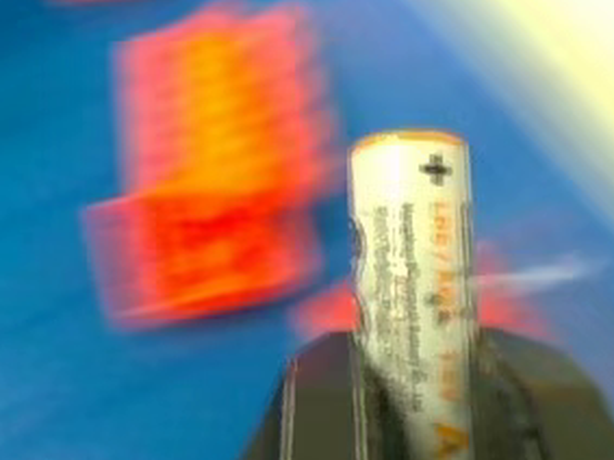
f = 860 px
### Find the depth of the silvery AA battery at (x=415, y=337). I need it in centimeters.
9.2

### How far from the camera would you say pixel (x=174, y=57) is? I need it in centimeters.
22.6

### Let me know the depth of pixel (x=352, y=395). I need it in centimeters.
7.7

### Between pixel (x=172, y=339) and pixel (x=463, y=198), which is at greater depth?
pixel (x=172, y=339)

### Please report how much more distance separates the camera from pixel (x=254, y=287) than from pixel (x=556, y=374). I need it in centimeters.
11.4

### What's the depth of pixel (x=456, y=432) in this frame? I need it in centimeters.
8.9

